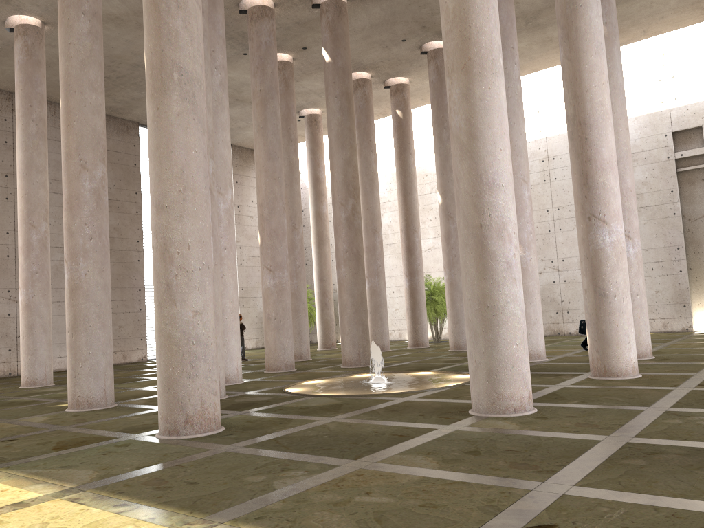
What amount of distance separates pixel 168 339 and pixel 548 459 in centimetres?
479

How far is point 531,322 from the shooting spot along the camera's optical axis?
585 inches

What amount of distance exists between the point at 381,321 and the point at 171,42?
50.8ft

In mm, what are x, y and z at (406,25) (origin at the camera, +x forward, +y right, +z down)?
(19470, 1745, -7629)

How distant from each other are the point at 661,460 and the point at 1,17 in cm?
1963

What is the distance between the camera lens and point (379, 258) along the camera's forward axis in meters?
22.6

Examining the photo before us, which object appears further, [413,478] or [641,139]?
[641,139]

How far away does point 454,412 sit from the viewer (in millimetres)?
8308

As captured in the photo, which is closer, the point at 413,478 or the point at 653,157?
the point at 413,478

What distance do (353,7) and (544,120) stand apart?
431 inches

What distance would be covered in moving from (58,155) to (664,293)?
23747 millimetres

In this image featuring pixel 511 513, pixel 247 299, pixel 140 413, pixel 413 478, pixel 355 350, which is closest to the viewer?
pixel 511 513

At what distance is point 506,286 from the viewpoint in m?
7.89

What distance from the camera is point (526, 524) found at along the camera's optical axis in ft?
12.8

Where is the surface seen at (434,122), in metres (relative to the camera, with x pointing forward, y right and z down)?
(20.82, 2.83, -4.83)

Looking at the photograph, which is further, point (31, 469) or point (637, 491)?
point (31, 469)

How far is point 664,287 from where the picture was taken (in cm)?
2254

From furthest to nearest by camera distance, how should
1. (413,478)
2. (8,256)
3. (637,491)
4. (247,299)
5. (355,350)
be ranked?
(247,299)
(8,256)
(355,350)
(413,478)
(637,491)

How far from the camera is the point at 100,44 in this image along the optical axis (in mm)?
11896

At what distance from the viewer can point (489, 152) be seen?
8.03 m

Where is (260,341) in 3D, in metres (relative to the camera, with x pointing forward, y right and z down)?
(31.46, -4.70, 3.99)

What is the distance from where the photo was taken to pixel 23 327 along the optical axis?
54.9 feet

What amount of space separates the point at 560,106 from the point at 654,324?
9.41 meters
